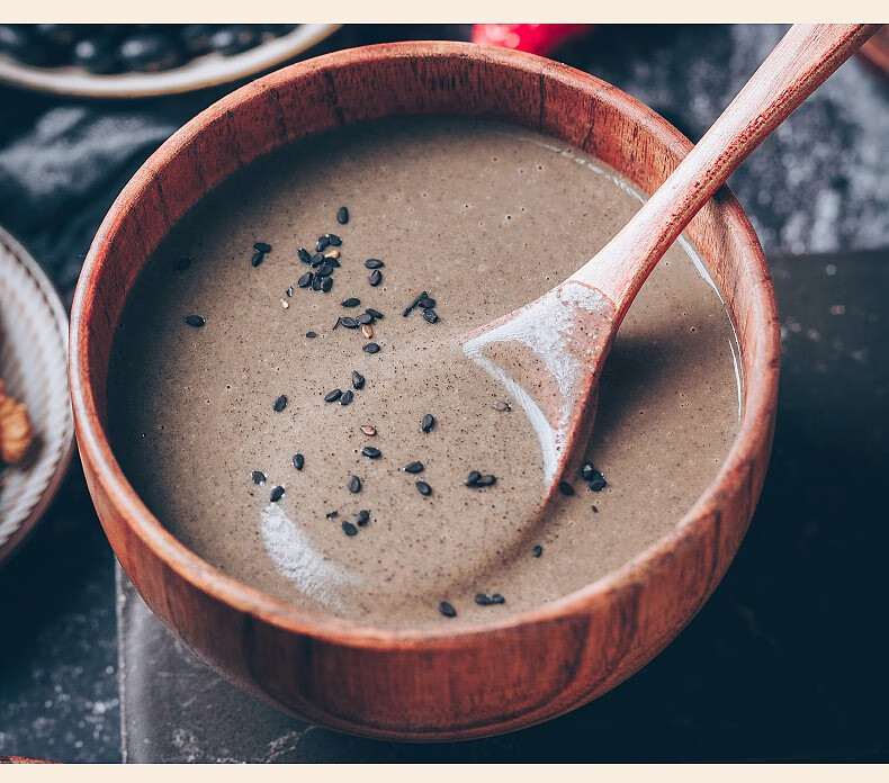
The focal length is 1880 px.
What's the 3D distance the spoon handle located at (721, 153) to point (391, 309), in inches? Format: JSON Answer: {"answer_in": 2.7}
camera to the bowl rim distance pls
Measure in inches. Format: JSON Answer: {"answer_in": 11.8}
Could you work out the distance between the wooden bowl located at (436, 656) and the wooden spoon located at (616, 275), in inches? Format: JSON Answer: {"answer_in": 3.2}
depth from camera for the spoon handle
Measure in inches. Format: JSON Answer: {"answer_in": 13.3}
